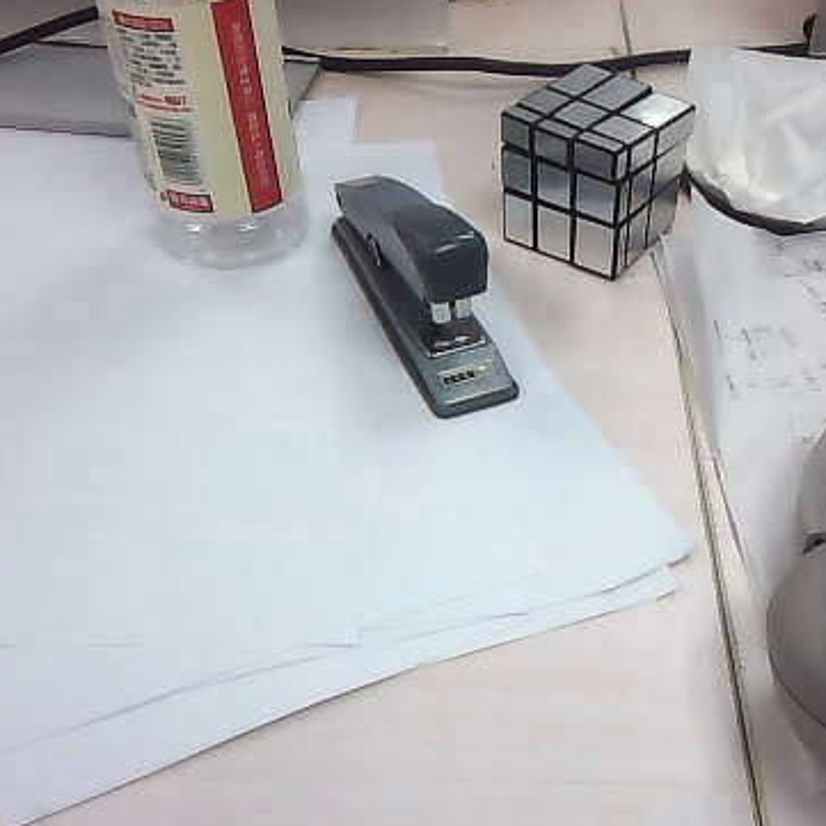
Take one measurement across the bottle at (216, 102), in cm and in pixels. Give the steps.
Actual size ≈ 6.0 cm
Edge pixels: (131, 117), (289, 91)
Apparent size = sqrt((289 - 131)^2 + (117 - 91)^2) = 160 px
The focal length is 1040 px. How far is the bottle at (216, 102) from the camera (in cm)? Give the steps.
Distance = focal length * actual size / apparent size = 1040 * 6.0 / 160 = 39.0 cm
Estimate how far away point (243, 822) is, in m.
0.27
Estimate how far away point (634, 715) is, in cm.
29.4
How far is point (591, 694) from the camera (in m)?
0.30
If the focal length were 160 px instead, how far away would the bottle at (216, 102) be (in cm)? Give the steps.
Distance = focal length * actual size / apparent size = 160 * 6.0 / 160 = 6.0 cm
